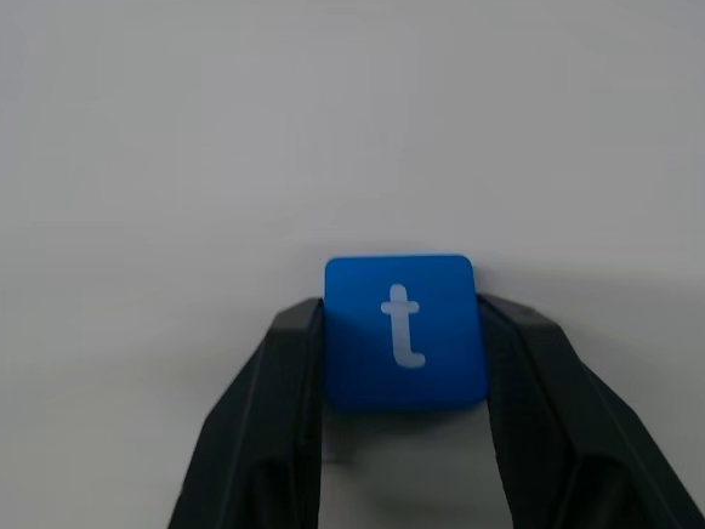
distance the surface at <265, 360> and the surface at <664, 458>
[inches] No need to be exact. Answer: 2 in.
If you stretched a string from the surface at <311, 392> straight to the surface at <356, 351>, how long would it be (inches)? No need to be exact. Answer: 1 in.
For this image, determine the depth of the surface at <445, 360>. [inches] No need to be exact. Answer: 4 in.
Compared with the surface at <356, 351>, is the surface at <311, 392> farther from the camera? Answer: No.
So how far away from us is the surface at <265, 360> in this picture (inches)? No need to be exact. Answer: 3 in.
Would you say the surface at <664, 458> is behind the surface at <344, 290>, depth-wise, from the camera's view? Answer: No.
